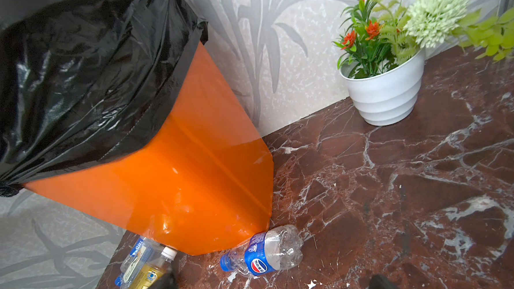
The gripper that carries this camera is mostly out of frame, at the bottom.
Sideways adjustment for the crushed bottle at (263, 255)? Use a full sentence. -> The TCP must translate sideways to align with the crushed bottle at (263, 255), by 0.3 inches to the left.
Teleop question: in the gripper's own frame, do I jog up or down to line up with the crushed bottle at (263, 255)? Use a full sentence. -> To aim directly at the crushed bottle at (263, 255), the end effector must shift, in its own frame, down.
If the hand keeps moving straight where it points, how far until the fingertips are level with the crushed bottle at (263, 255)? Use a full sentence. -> The along-axis distance from the fingertips to the crushed bottle at (263, 255) works out to 6.1 inches.
